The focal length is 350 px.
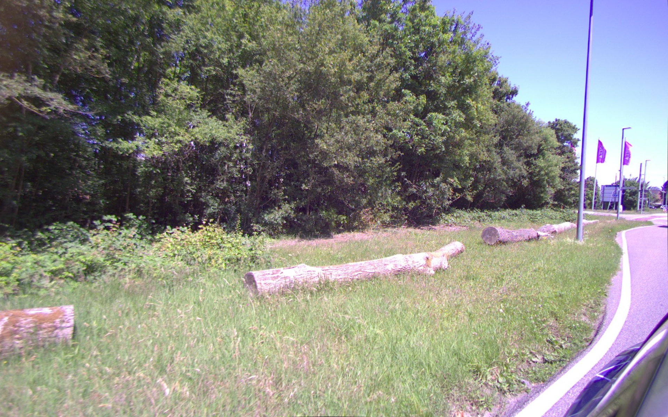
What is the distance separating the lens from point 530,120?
74.2 ft

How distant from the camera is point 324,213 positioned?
11945 millimetres

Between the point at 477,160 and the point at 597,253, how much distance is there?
1185 centimetres

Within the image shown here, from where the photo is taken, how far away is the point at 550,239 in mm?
11383

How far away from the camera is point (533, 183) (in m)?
26.8

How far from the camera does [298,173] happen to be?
42.2ft

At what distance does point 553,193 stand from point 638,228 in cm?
907

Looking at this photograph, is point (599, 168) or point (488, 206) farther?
point (599, 168)

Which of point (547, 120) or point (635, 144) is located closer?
point (547, 120)

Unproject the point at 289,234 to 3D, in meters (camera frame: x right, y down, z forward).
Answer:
(-1.30, 0.93, 11.18)

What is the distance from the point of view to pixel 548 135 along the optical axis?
25.5 metres

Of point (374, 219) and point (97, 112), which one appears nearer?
point (97, 112)

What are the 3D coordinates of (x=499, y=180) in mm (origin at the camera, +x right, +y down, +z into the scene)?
(11509, -1540, 23465)

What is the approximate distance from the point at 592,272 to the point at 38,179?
14.5 meters

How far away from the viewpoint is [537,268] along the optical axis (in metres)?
7.04

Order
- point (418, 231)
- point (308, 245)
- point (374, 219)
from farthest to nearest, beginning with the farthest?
point (374, 219) > point (418, 231) > point (308, 245)

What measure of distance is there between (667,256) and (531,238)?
3458mm

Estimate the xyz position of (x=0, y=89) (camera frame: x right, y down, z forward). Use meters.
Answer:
(-5.78, -1.95, 6.06)

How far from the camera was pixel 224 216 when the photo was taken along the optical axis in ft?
41.1

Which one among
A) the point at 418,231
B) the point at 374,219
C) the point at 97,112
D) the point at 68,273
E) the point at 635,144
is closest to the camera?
the point at 68,273

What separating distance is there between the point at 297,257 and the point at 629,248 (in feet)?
38.1

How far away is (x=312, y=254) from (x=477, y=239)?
6.84 metres

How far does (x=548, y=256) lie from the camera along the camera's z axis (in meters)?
8.21
